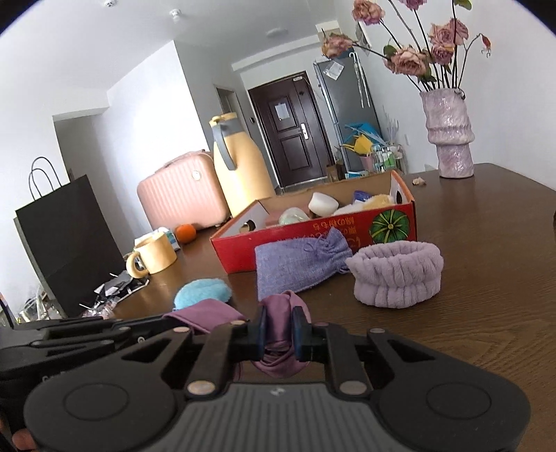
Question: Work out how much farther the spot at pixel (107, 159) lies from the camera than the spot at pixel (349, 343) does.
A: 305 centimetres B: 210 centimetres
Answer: A

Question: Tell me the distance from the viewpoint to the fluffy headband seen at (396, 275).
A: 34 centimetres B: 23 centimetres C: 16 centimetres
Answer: B

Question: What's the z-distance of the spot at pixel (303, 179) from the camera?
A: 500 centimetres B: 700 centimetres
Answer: A

